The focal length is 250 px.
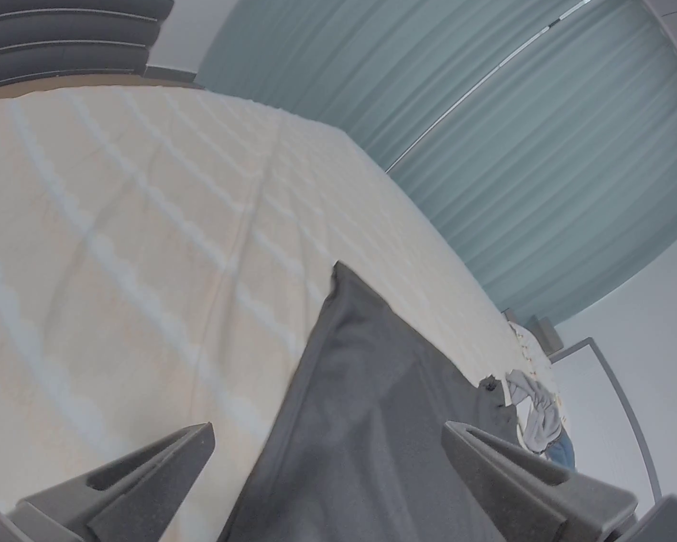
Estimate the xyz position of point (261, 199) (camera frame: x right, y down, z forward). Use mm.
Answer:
(-97, -94, 310)

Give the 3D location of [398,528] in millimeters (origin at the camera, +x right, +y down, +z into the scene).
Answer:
(55, 211, 137)

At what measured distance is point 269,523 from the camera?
9.5cm

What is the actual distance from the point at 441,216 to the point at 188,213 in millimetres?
1556

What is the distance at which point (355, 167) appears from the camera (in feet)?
2.690

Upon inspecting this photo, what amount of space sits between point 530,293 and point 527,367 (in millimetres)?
783

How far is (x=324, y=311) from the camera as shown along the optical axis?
0.817 feet

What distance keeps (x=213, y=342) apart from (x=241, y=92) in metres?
2.094

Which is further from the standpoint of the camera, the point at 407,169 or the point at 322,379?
the point at 407,169

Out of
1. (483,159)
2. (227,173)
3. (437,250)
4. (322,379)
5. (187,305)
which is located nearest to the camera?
(187,305)

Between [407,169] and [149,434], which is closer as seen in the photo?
[149,434]

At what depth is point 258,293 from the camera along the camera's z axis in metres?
0.213

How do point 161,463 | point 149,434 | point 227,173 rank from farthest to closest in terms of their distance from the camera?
point 227,173
point 149,434
point 161,463

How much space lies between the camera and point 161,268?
16.1cm

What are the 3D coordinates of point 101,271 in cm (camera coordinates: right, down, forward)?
(-15.9, -0.6, 12.6)

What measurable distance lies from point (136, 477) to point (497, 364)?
2.739 feet

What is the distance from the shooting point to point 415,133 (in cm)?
137.9

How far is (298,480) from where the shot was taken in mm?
124

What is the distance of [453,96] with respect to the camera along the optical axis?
1.233 m

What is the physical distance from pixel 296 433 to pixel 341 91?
176.0cm

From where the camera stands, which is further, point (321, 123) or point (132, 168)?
point (321, 123)

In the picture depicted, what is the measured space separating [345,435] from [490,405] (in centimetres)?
41.9

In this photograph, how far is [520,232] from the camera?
1.403 m
